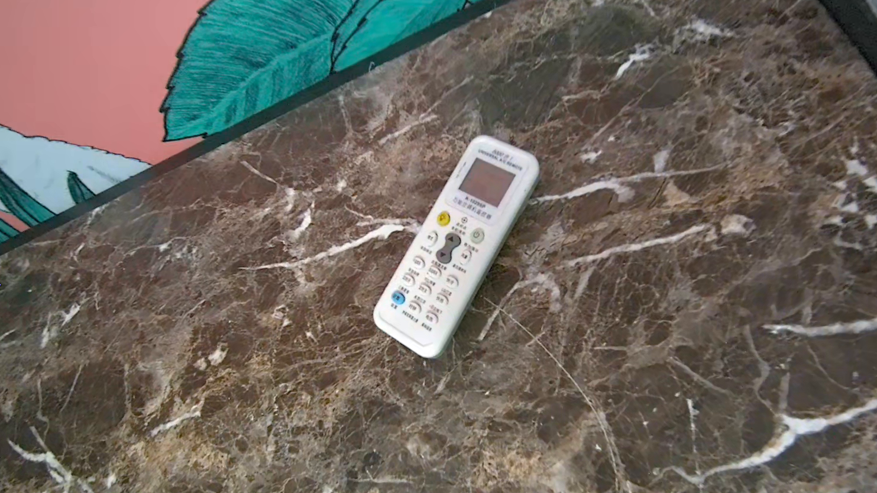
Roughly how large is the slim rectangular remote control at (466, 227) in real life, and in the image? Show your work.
Real size ≈ 13.1 cm
Edges: (401, 342), (513, 147)
Size in pixels = √((513 − 401)² + (342 − 147)²) = 225 px
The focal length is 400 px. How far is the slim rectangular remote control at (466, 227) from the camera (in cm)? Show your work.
Depth = focal length × real size ÷ size in pixels = 400 × 13.1 ÷ 225 = 23.3 cm
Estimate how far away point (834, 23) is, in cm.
24.2
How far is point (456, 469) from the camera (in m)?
0.229
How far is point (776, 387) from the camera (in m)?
0.202
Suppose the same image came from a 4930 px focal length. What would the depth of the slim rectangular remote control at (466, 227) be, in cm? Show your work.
Depth = focal length × real size ÷ size in pixels = 4930 × 13.1 ÷ 225 = 287.0 cm
